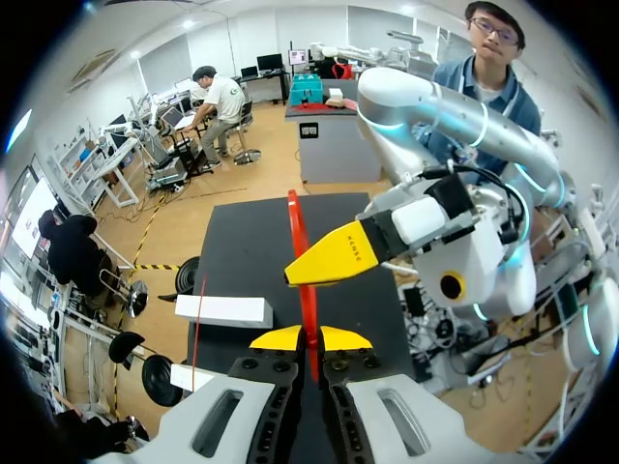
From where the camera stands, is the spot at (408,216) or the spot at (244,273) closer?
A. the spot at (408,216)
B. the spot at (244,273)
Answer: A
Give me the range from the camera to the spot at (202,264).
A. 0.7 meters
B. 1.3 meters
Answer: A
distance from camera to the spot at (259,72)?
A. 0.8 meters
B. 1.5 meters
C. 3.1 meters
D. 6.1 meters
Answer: C
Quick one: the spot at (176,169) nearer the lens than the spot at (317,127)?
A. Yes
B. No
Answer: B
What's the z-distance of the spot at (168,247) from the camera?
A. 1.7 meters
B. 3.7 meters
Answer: A
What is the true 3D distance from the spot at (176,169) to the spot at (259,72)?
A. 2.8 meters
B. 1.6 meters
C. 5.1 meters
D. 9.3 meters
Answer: A
